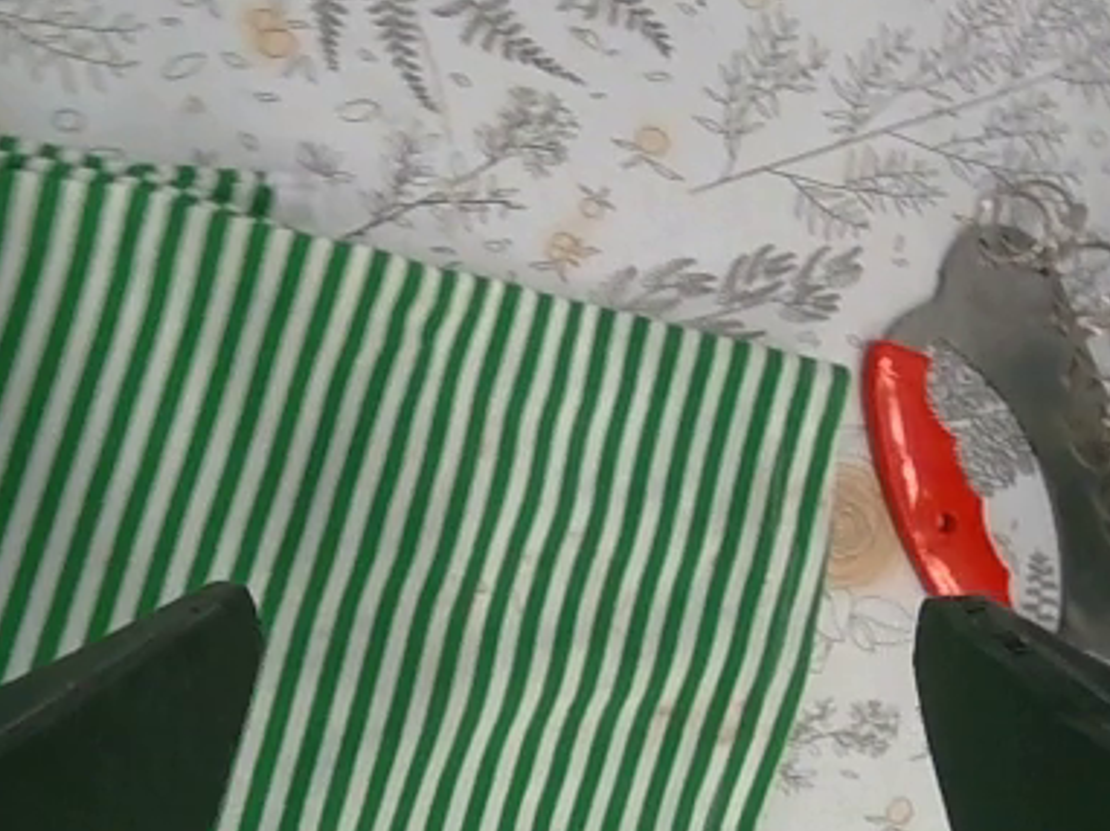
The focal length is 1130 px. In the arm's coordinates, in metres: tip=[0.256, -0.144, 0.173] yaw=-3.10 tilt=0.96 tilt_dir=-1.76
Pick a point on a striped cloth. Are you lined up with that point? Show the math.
Striped cloth: at (30, 390)
Spot straight below the gripper: (407, 567)
Offset right in the image ≈ -0.090 m
Offset up in the image ≈ 0.044 m
Image right, in the arm's axes = (cos(yaw), sin(yaw)) = (cos(-3.10), sin(-3.10)) = (-0.999, -0.042)
Image up, in the arm's axes = (-sin(yaw), cos(yaw)) = (0.042, -0.999)
Move = offset right × image right + offset up × image up = -0.090 × (-0.999, -0.042) + 0.044 × (0.042, -0.999) = (0.092, -0.040) m
Goal = tip + move = (0.256, -0.144) + (0.092, -0.040) = (0.348, -0.184) m
Length of the move = √(0.092² + (-0.040)²) = 0.100 m
Lined up (within 0.02 m)? 0.100 ≥ 0.02, so no
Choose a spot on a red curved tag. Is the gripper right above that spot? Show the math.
Red curved tag: at (940, 515)
Spot straight below the gripper: (407, 567)
Offset right in the image ≈ 0.163 m
Offset up in the image ≈ 0.014 m
Image right, in the arm's axes = (cos(yaw), sin(yaw)) = (cos(-3.10), sin(-3.10)) = (-0.999, -0.042)
Image up, in the arm's axes = (-sin(yaw), cos(yaw)) = (0.042, -0.999)
Move = offset right × image right + offset up × image up = 0.163 × (-0.999, -0.042) + 0.014 × (0.042, -0.999) = (-0.162, -0.021) m
Goal = tip + move = (0.256, -0.144) + (-0.162, -0.021) = (0.094, -0.165) m
Length of the move = √((-0.162)² + (-0.021)²) = 0.163 m
Lined up (within 0.02 m)? 0.163 ≥ 0.02, so no
